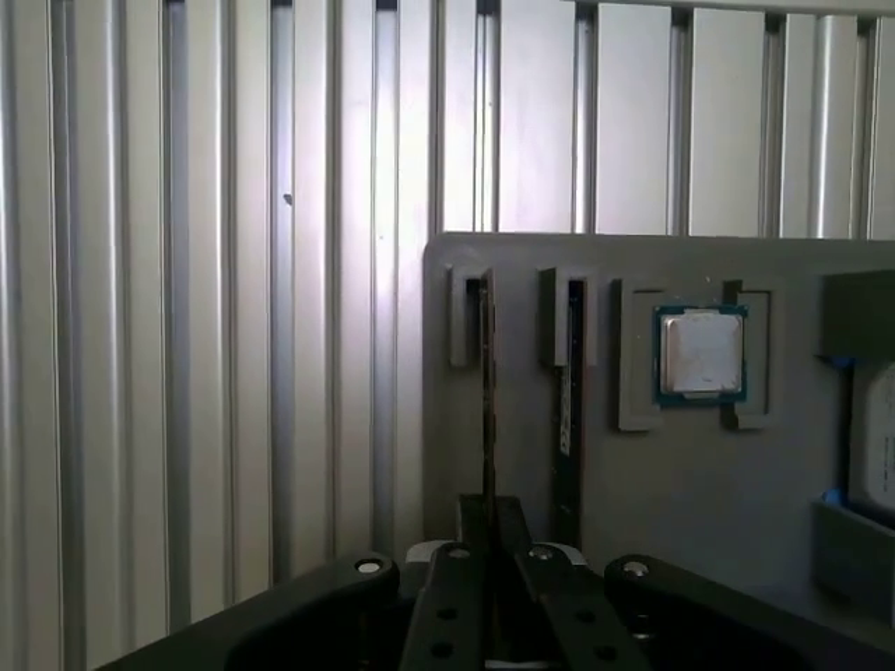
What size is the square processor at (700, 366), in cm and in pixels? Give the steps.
Real span ~ 3.6 cm
Edges: (700, 308), (700, 403)
Apparent span = 403 - 308 = 95 px
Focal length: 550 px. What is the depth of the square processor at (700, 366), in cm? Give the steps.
Distance = focal length * real span / apparent span = 550 * 3.6 / 95 = 20.8 cm
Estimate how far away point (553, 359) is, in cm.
19.3
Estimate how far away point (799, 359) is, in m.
0.219
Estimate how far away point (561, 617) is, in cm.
8.6
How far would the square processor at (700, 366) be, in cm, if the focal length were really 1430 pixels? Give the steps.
Distance = focal length * real span / apparent span = 1430 * 3.6 / 95 = 54.2 cm
